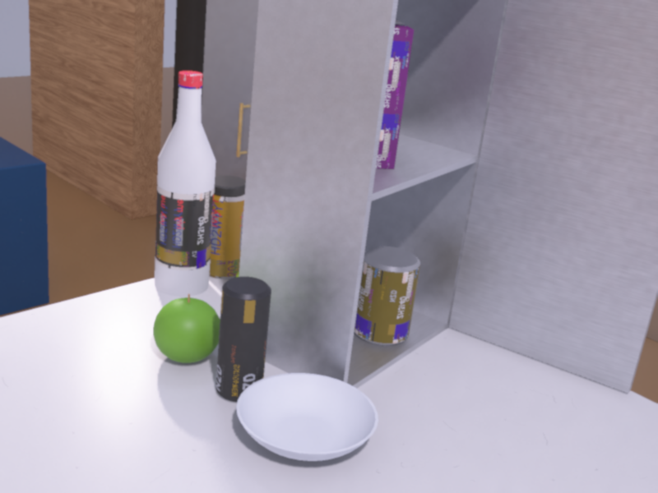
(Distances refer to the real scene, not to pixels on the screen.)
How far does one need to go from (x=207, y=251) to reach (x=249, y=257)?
0.183 metres

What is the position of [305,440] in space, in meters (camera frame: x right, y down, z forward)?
(-0.024, 0.202, 0.876)

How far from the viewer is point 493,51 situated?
1011mm

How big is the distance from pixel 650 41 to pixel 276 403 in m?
0.568

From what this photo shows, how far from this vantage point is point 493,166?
105.5cm

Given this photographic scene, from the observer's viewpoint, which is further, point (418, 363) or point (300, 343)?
point (418, 363)

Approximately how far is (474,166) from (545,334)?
0.771 ft

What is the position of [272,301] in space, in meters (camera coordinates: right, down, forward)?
(-0.066, 0.065, 0.989)

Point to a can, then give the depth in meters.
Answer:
(242, 335), 0.898 meters

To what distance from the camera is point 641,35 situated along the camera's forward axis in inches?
36.20

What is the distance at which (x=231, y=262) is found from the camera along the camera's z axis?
1213 millimetres

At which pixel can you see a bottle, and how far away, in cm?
(185, 198), 110.5 cm

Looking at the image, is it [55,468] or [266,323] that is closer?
[55,468]

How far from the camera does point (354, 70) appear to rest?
2.755 feet

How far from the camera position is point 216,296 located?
117.2cm

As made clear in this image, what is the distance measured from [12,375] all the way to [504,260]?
60.9cm

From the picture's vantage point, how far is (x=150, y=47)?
3155 mm

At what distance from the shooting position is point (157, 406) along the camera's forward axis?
911mm

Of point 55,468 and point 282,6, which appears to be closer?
point 55,468
